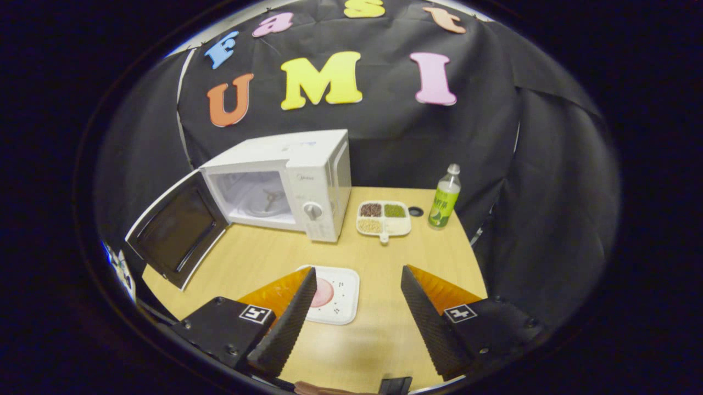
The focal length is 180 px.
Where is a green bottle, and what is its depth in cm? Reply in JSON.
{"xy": [444, 198], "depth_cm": 39.2}
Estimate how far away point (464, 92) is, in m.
0.421
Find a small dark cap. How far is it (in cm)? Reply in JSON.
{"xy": [416, 211], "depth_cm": 54.7}
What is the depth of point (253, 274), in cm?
35.7
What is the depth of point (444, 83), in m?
0.415
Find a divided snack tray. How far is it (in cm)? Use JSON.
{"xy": [383, 218], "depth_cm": 52.0}
